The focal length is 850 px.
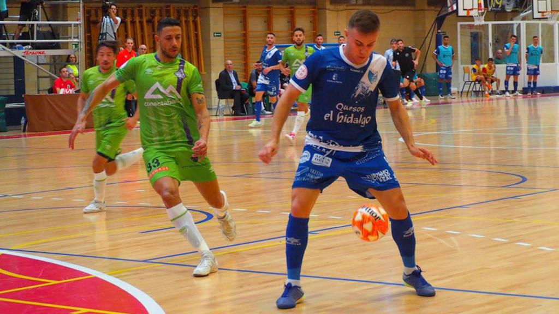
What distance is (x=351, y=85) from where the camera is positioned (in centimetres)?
518

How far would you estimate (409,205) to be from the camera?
8.71 metres

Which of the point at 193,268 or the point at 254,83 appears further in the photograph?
the point at 254,83

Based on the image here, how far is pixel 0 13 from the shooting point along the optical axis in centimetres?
2198

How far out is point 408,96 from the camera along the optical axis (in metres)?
29.5

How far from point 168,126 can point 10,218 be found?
3.11 metres

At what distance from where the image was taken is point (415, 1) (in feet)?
122

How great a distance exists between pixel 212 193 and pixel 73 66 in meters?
17.5

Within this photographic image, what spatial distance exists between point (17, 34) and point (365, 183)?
19557 mm

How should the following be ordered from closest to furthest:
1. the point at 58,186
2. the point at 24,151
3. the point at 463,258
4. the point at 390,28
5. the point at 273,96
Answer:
the point at 463,258
the point at 58,186
the point at 24,151
the point at 273,96
the point at 390,28

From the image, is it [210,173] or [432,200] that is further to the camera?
[432,200]

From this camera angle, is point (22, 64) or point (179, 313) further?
point (22, 64)

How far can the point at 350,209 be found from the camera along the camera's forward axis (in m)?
8.59

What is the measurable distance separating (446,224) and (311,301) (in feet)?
8.87

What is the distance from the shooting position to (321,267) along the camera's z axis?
6.04m

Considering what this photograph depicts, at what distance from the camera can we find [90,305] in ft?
16.7

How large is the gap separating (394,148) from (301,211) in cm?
976

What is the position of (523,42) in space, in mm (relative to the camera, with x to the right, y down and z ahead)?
(9907, -4648, 34719)

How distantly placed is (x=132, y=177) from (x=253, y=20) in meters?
21.2

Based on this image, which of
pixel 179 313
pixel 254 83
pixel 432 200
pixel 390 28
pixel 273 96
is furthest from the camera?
pixel 390 28

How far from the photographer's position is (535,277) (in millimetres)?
5500

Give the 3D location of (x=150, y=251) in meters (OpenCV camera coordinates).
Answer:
(-1.03, 0.75, 6.84)

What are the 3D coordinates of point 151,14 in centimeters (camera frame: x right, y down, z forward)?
(-448, -498, 2991)
